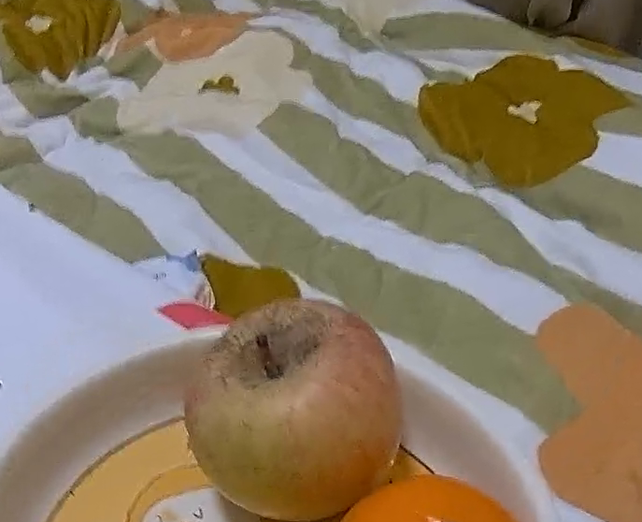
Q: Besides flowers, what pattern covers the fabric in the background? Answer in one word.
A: Stripes
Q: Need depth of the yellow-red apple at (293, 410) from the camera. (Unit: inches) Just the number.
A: 7.8
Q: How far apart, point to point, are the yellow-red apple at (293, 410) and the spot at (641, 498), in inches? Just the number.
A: 13.4
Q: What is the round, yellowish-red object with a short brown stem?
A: It is an apple.
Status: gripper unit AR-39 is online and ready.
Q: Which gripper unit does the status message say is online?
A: The gripper unit that is online is AR-39.
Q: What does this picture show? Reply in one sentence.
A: An apple and a shiny orange item sit on a pale plate with a yellow design, in front of a green-and-white striped fabric with flower shapes.
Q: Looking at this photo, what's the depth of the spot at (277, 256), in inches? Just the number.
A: 26.6
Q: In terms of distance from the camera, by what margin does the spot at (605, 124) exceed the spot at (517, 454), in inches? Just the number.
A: 20.2
